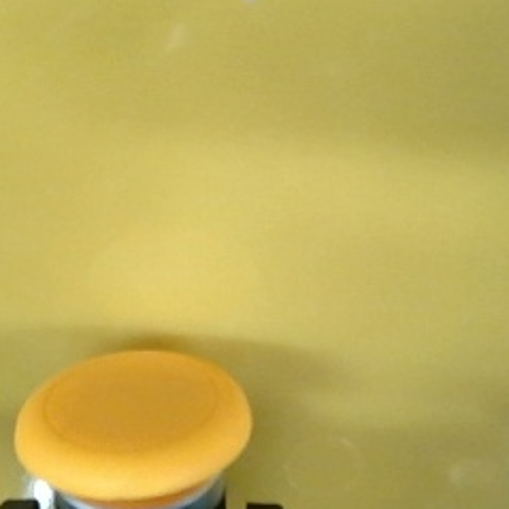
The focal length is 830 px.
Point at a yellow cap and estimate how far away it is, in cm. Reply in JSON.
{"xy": [133, 429], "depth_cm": 13.5}
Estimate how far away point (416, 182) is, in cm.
14.7
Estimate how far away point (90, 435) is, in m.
0.13
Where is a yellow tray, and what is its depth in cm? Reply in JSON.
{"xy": [412, 79], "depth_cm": 13.9}
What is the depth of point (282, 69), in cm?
14.0
